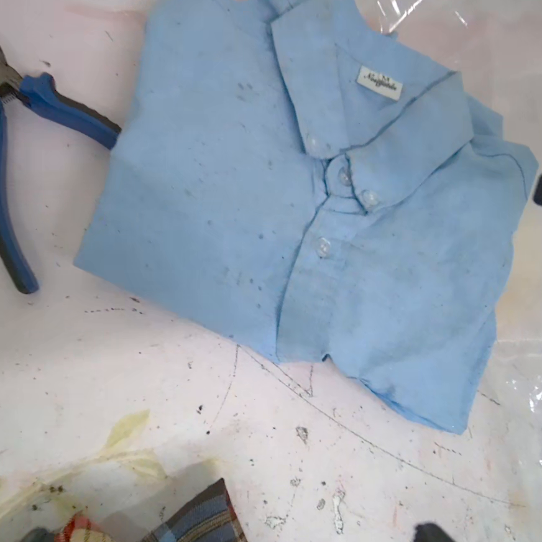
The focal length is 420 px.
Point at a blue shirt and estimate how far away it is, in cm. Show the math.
Position in the image: (307, 211)
Edge pixels: (126, 121), (512, 248)
Size in the image = sqrt((512 - 126)**2 + (248 - 121)**2) = 406 px
Actual size ~ 25.3 cm
Depth = focal length * actual size / size in the image = 420 * 25.3 / 406 = 26.2 cm
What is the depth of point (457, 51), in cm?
36.8
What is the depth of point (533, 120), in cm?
37.0
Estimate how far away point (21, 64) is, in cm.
27.3
